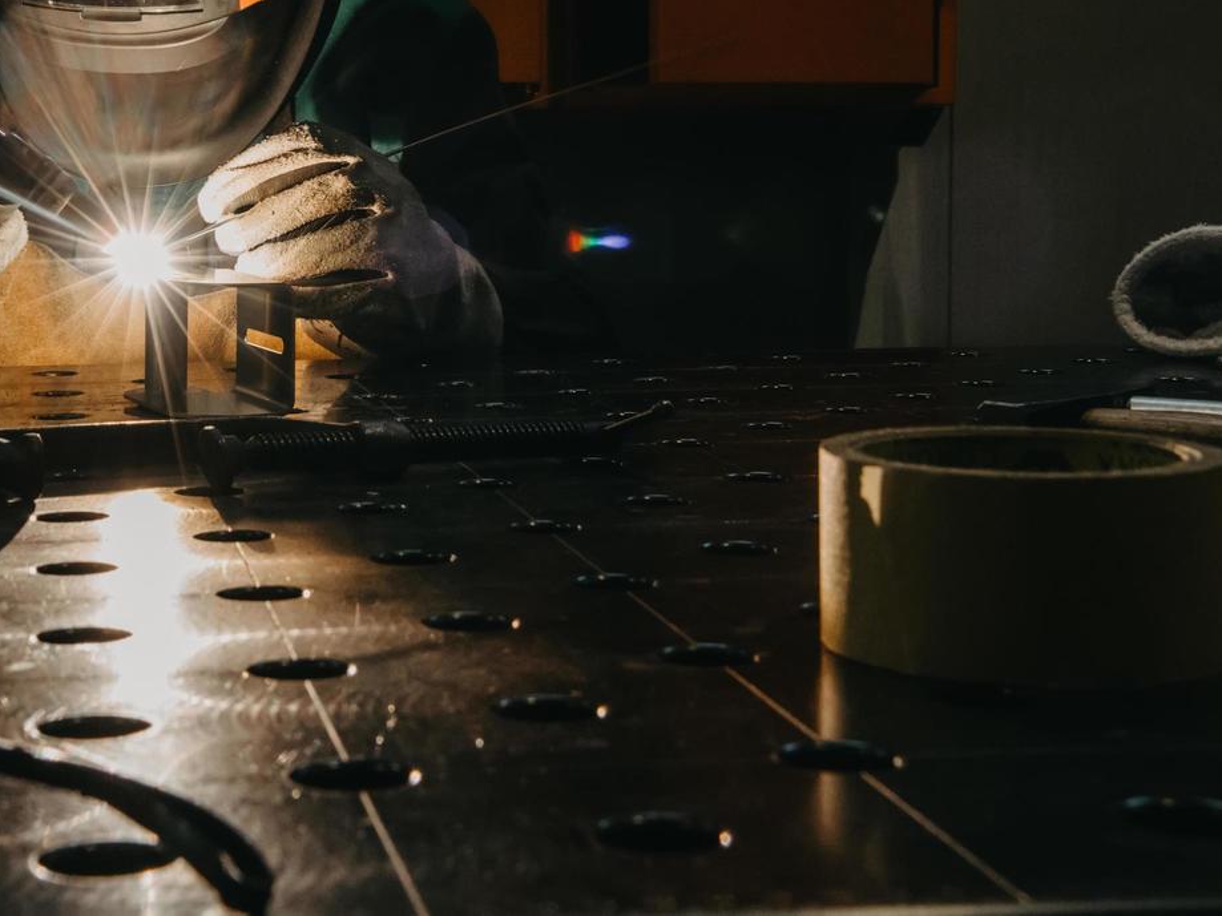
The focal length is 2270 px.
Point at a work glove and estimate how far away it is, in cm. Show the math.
Location: (351, 246)
Edge pixels: (222, 165), (496, 344)
Apparent size = sqrt((496 - 222)^2 + (344 - 165)^2) = 327 px
Actual size ≈ 19.6 cm
Depth = focal length * actual size / apparent size = 2270 * 19.6 / 327 = 136.1 cm
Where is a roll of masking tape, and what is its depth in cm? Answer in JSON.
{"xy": [1024, 553], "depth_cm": 67.2}
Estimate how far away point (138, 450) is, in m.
0.978
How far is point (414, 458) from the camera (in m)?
0.939
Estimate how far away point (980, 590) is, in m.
0.679
